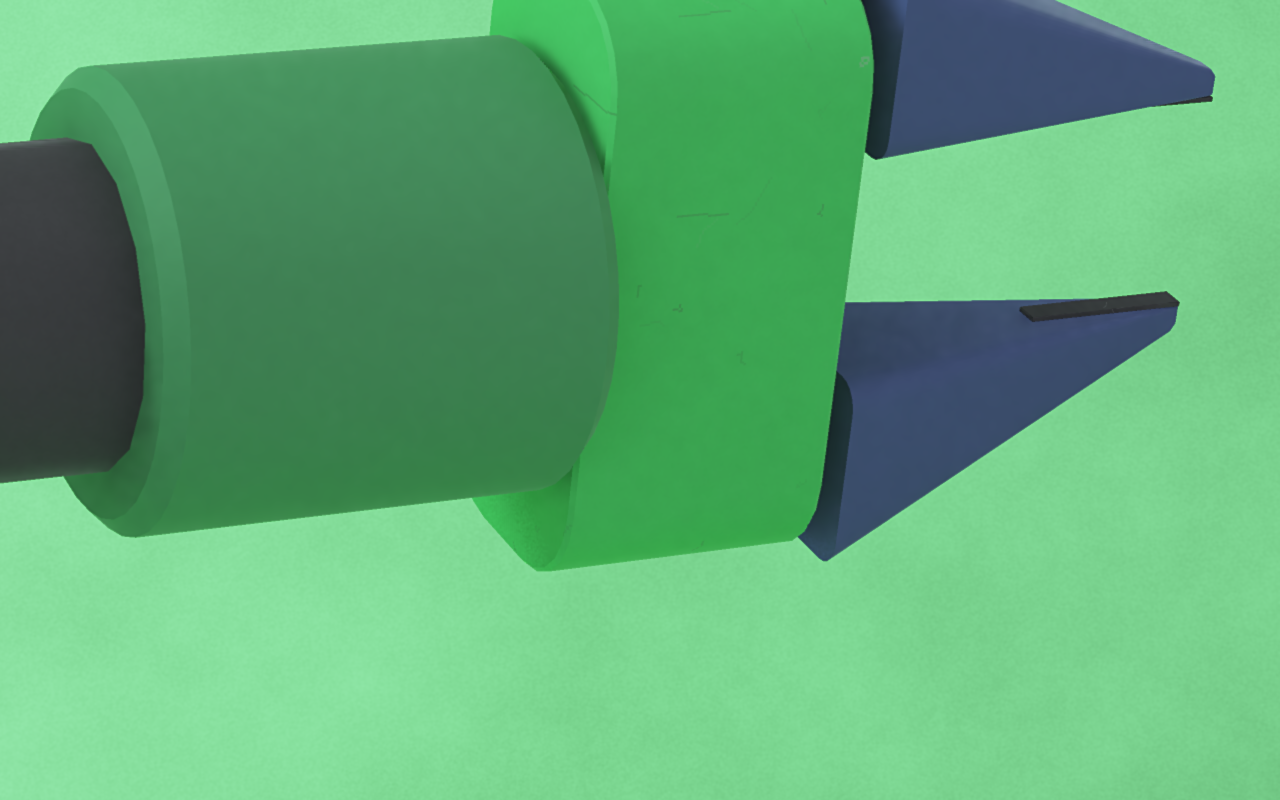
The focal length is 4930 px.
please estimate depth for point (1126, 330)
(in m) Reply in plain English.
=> The camera is separated from point (1126, 330) by 0.795 metres.
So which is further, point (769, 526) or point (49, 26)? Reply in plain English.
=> Between point (769, 526) and point (49, 26), the greater distance from the camera belongs to point (49, 26).
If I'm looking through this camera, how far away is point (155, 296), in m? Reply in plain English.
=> The z-distance from the camera to point (155, 296) is 0.688 metres.
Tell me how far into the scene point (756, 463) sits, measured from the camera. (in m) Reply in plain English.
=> The distance from the camera to point (756, 463) is 0.752 metres.
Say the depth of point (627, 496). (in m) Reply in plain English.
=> Measured from the camera, point (627, 496) is 0.744 metres away.
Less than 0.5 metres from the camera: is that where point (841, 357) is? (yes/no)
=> No
